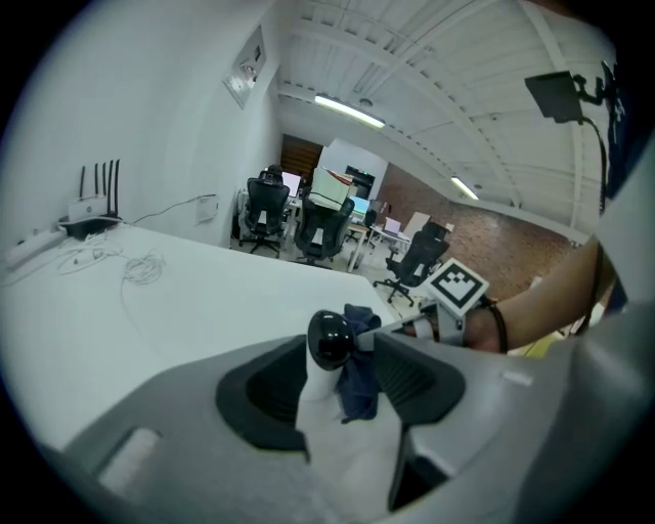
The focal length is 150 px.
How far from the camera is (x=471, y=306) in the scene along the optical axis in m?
0.138

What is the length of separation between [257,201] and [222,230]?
539mm

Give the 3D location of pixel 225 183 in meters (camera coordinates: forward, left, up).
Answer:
(1.170, 1.020, 0.702)

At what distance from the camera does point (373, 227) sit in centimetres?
263.0

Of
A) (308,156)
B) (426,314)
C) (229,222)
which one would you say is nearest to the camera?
(426,314)

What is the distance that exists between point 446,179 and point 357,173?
3.052 metres

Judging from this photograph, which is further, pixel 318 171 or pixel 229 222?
pixel 229 222

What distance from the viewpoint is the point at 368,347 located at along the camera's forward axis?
0.597 ft

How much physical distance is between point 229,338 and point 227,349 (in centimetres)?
2.0

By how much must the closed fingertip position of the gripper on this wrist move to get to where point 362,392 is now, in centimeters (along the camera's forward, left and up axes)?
(3.9, -2.5, -10.7)

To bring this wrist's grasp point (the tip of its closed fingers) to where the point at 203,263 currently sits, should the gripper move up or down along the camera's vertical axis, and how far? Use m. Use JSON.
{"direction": "up", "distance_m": 0.042}

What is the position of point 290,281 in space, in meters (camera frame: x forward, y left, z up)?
(0.378, 0.114, -0.058)

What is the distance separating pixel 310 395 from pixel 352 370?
2.35 inches

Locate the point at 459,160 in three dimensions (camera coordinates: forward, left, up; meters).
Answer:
(2.467, -2.700, 2.165)

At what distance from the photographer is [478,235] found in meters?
3.353

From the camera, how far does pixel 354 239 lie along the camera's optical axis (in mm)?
4320

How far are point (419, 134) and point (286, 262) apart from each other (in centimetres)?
363.6

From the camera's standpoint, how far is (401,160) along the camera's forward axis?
3.232m

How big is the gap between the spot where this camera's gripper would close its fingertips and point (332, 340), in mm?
30

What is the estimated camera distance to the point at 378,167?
5250mm

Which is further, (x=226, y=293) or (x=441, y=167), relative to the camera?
(x=441, y=167)

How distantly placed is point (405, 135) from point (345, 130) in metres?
1.308

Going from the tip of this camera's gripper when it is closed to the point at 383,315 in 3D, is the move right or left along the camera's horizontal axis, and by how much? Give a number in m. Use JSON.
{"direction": "right", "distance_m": 0.113}

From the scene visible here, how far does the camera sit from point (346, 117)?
95.77 inches

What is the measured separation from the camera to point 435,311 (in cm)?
16.6

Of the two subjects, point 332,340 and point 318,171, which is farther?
point 318,171

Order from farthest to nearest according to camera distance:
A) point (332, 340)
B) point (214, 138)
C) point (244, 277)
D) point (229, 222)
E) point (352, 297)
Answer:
point (229, 222) > point (214, 138) > point (352, 297) > point (244, 277) > point (332, 340)
